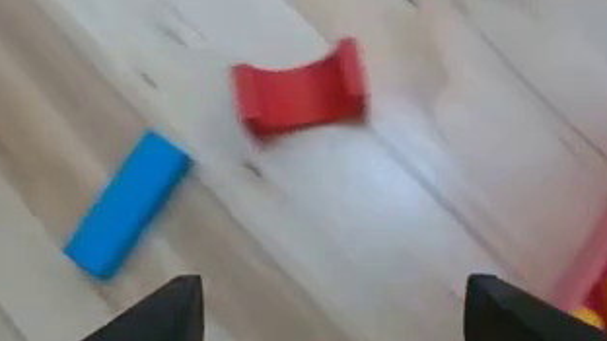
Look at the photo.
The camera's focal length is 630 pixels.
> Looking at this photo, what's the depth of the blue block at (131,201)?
313 mm
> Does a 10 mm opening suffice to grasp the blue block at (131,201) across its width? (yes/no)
No
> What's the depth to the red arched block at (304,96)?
315 mm
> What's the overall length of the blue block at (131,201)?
74 mm
